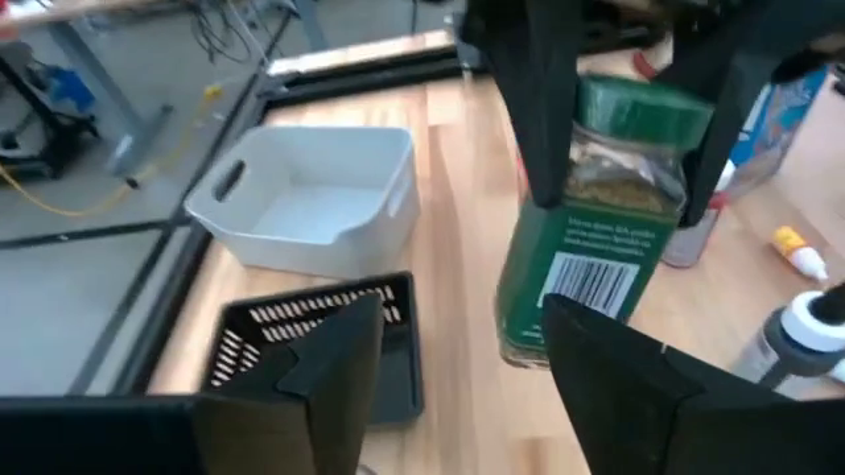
Q: What left/right and up/down correction puts the white lid seen at (811, 331) dead ahead of the jaws?
A. 18.1cm left and 5.9cm up B. 18.1cm right and 5.9cm down C. 18.1cm right and 5.9cm up D. 18.1cm left and 5.9cm down
A: B
Q: Should the end effector go left or right so it's aligned with the green-lidded jar?
A. right B. left
A: A
Q: Find the distance between the green-lidded jar and the camera.
A. 6.7cm B. 13.7cm C. 27.9cm
A: B
Q: How far forward along the gripper's pointing direction does the white lid seen at (811, 331) sit relative to the gripper's fingertips?
A. 8.7cm B. 5.9cm
A: A
Q: Along the hand's up/down axis, how far is the green-lidded jar from the gripper's pointing line?
A: 0.8cm up
